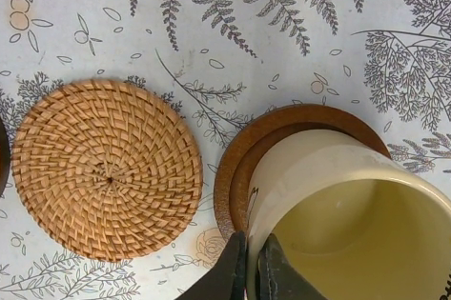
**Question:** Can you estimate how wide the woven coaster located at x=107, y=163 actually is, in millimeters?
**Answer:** 106 millimeters

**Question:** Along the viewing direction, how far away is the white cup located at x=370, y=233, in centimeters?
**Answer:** 21.4 centimeters

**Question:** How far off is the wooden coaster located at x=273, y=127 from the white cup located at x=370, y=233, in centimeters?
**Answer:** 8.2 centimeters

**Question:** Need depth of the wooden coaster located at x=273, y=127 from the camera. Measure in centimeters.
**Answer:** 20.7 centimeters

